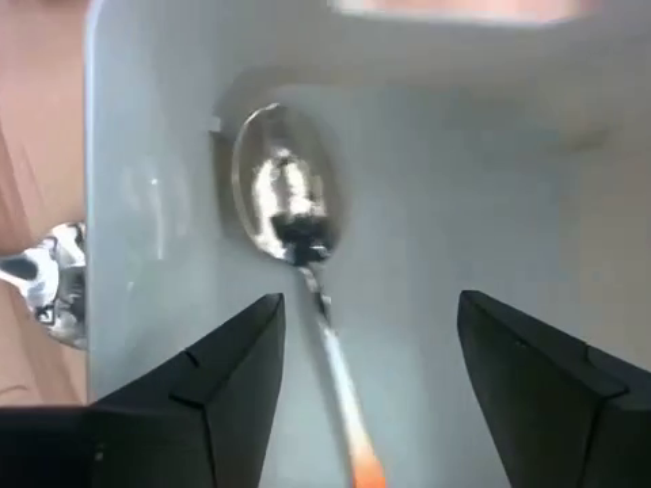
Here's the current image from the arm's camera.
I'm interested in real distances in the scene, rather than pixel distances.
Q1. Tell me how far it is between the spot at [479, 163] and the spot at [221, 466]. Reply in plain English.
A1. approx 0.131 m

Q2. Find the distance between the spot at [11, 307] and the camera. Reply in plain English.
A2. Its depth is about 0.156 m.

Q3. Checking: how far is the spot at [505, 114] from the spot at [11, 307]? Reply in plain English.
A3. Around 0.186 m.

